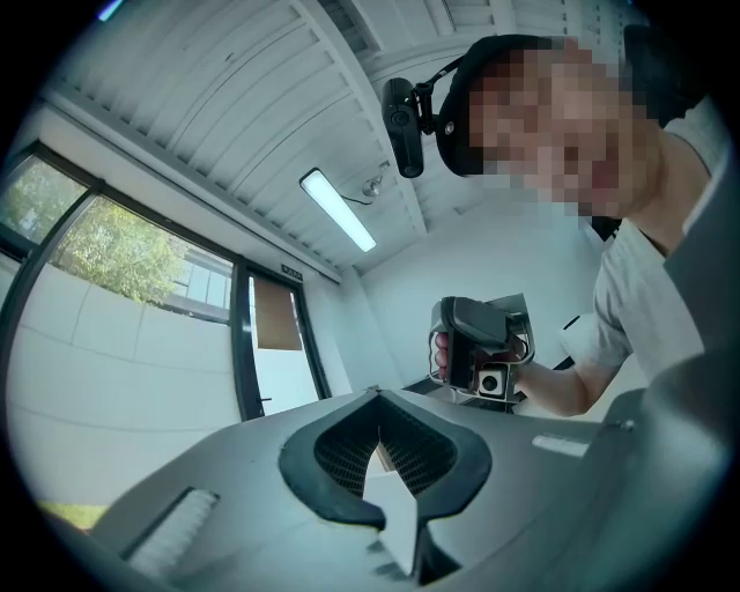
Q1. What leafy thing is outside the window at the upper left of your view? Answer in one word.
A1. Tree

Q2. Order the strip light near 341,212 and pixel 374,243 by distance to the camera: which is closest?
A2. The strip light near 341,212

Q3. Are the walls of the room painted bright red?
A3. No, they're pale

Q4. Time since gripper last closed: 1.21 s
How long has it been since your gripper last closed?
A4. My gripper last closed 1.21 s ago.

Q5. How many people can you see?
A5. Just one

Q6. I'd like the distance from the camera to pixel 497,271. Measure in metres.
A6. 2.00 metres

